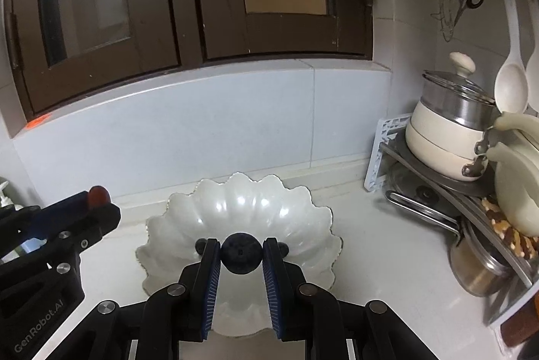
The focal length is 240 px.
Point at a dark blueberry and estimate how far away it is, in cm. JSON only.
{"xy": [240, 252], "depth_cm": 11.7}
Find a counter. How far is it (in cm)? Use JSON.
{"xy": [371, 243], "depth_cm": 35.3}
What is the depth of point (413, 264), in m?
0.300
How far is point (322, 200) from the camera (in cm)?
45.3
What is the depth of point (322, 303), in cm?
6.6
